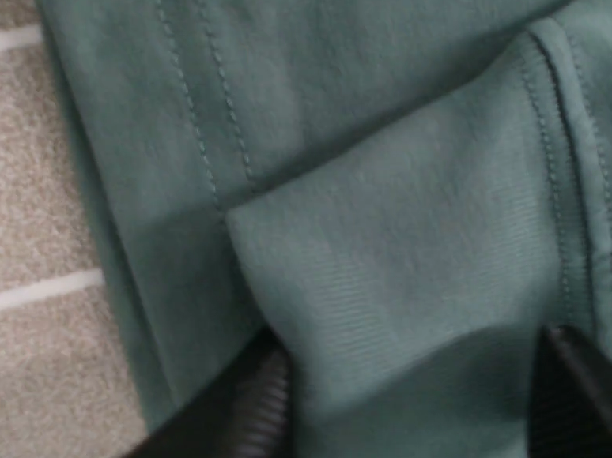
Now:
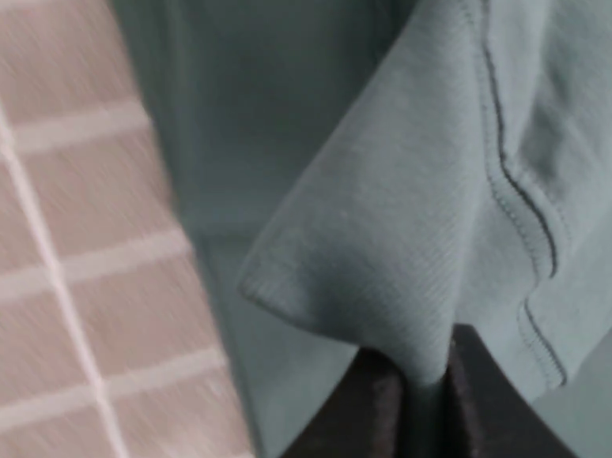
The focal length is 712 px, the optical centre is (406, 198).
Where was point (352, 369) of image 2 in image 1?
on the gripper
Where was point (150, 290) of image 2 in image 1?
out of view
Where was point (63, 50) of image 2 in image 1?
out of view
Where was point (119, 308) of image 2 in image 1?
out of view
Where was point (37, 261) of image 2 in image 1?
out of view
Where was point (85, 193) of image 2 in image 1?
out of view
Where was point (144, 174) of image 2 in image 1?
out of view
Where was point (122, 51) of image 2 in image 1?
out of view
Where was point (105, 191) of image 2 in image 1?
out of view
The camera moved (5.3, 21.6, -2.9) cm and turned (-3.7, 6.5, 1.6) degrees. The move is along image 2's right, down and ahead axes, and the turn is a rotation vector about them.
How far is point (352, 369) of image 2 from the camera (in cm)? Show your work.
Match in image 1: it moves with the camera, so can't triangulate
Depth by eye ≈ 9.8 cm
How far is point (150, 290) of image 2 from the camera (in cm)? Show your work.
Match in image 1: out of view, so can't triangulate
Depth by eye ≈ 20.6 cm
